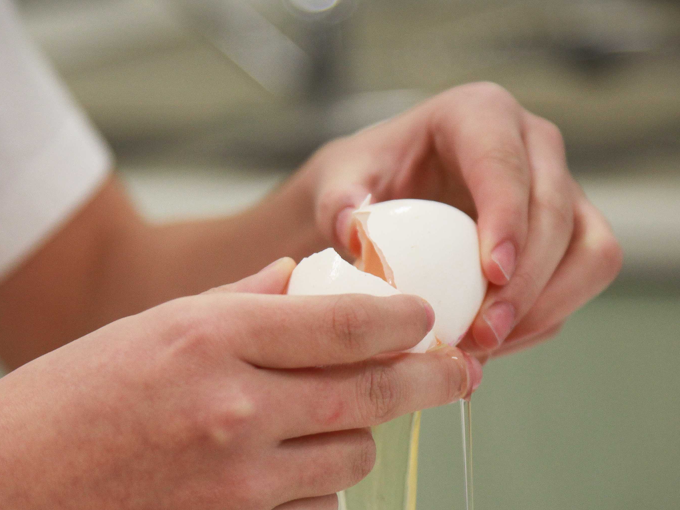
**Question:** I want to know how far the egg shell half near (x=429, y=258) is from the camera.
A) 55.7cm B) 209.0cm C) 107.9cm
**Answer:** A

